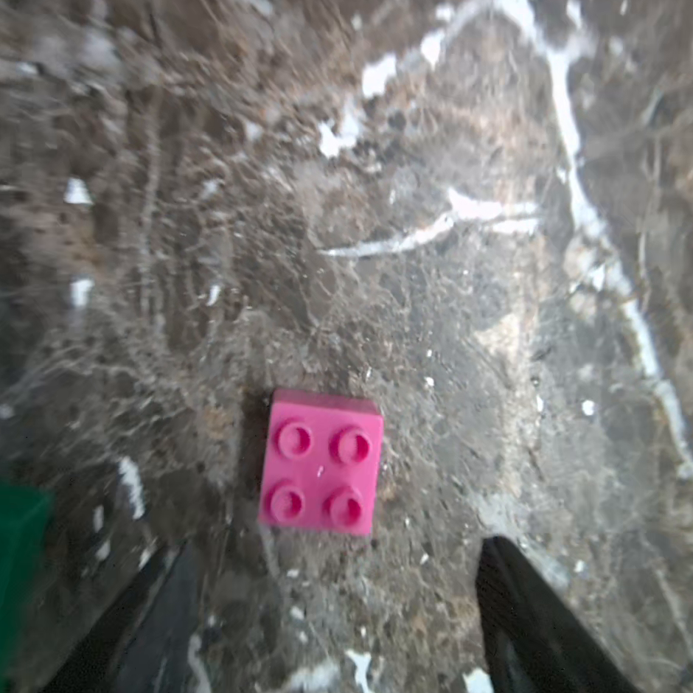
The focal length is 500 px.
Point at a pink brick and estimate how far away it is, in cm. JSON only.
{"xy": [318, 460], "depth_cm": 13.7}
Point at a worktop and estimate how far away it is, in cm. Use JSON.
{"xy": [397, 153], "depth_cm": 15.9}
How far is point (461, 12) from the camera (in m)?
0.160
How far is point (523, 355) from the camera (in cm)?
16.1
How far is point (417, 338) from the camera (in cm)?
15.9
